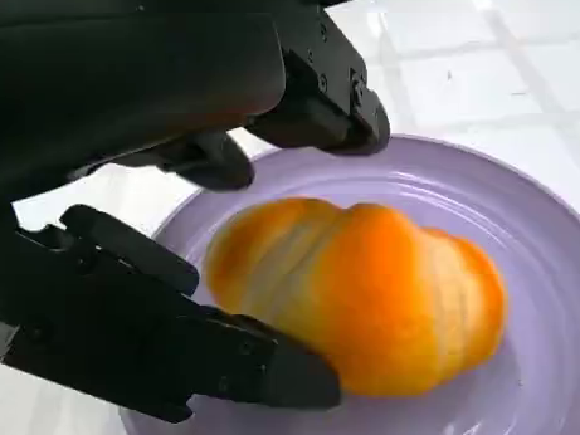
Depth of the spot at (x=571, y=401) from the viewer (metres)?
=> 0.169 metres
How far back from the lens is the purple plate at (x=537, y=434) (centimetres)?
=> 16.6 centimetres
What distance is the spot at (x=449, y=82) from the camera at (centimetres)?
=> 33.2 centimetres
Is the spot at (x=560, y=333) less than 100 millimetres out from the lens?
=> No
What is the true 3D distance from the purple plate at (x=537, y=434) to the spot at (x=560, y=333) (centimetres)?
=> 4.2 centimetres
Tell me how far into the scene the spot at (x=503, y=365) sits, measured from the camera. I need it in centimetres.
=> 18.7 centimetres
